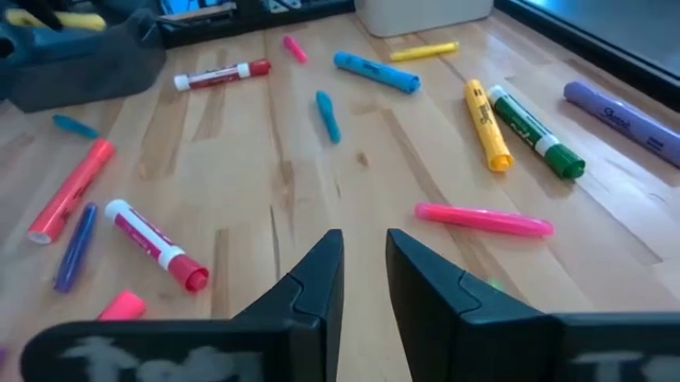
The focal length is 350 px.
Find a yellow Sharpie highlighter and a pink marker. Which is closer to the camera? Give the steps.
Yellow Sharpie highlighter: at (90, 21), depth: about 44.0 cm
Pink marker: at (508, 223), depth: about 23.1 cm
Compare the depths: 23.1 < 44.0
Answer: pink marker
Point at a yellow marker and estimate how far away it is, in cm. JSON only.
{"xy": [499, 158], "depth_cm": 26.9}
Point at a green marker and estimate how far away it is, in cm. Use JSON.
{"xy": [565, 162], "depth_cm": 25.4}
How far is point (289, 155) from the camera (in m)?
0.32
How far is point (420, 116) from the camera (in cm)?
34.2
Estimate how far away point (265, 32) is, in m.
0.55
